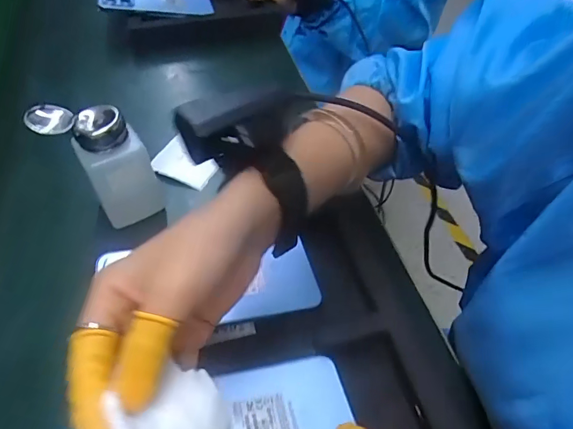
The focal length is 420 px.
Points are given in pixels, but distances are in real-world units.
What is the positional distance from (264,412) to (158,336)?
0.118 m

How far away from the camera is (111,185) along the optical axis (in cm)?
36.1

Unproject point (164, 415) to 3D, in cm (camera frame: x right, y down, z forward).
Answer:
(-5.4, 9.0, 18.9)

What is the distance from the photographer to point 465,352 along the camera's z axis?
0.952ft

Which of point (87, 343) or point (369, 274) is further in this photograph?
point (369, 274)

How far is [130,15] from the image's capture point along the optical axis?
2.041 feet

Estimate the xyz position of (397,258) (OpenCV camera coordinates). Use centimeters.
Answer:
(9.9, 3.9, 37.5)

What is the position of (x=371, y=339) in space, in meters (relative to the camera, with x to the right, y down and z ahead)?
(0.060, 0.088, 0.299)

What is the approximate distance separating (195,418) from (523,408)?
0.164m

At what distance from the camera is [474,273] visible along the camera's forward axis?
37.0cm

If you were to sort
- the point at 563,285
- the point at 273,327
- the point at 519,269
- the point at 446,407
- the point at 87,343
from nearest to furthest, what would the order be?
the point at 87,343 → the point at 563,285 → the point at 519,269 → the point at 446,407 → the point at 273,327

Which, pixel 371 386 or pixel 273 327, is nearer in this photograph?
pixel 371 386

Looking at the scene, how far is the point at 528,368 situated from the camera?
22.0 cm

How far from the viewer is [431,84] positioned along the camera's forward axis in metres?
0.284

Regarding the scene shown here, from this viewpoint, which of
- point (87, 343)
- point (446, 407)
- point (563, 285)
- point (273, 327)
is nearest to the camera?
point (87, 343)

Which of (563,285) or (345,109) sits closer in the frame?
(563,285)

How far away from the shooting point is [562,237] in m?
0.211

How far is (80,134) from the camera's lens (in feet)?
1.098

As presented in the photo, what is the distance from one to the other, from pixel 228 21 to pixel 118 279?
534mm

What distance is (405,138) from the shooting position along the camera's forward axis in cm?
30.5

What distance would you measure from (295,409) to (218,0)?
63.5cm

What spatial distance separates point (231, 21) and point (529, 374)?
1.935 feet
